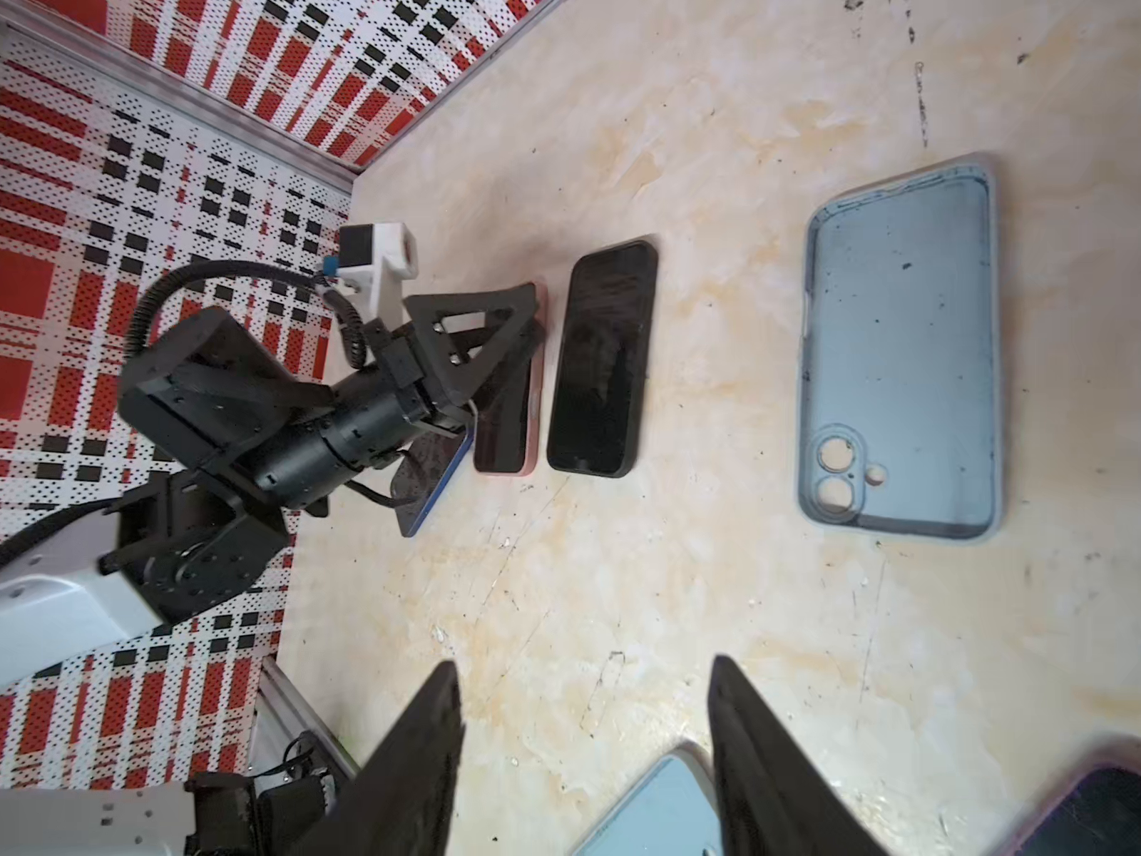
Give me the longest visible dimension of the empty light-blue phone case. Give it in mm. Reply in plain English.
The longest visible dimension of the empty light-blue phone case is 152mm.
Find the depth of the pink-cased phone @ 509,415. Give it in mm. Reply in plain English.
Along the camera's viewing axis, the pink-cased phone @ 509,415 is 387mm out.
How far is the pink-cased phone @ 509,415 to the empty light-blue phone case @ 901,349, in mm? Reply in plain English.
From the pink-cased phone @ 509,415 to the empty light-blue phone case it is 265mm.
camera to the empty light-blue phone case distance pls
Give it in mm. Reply in plain English.
The empty light-blue phone case sits 214mm from the camera.
How far back from the lens is the blue-cased phone @ 435,475, in mm? Reply in plain English.
Seen from the camera, the blue-cased phone @ 435,475 lies at a depth of 455mm.
